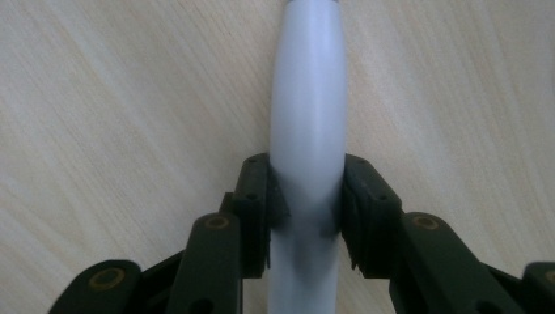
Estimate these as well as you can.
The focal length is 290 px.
Depth estimate for the spot at (282, 87), please. Measure in cm. Just the number.
Answer:
8.2
Tell me the distance between the camera and the spot at (228, 177). Measure in cm. Just the number.
Answer:
11.5
Please report the distance between the lens and the spot at (386, 178). Measure in cm. Just the number.
Answer:
11.7
What's the camera depth reading for the spot at (152, 242) (cm)? Just the number.
Answer:
12.1
The spot at (228, 177) is how far from the spot at (386, 178) (cm)? Just the number.
Answer:
6.5
depth from camera for the spot at (170, 73)
Measure in cm. Just the number.
Answer:
10.6
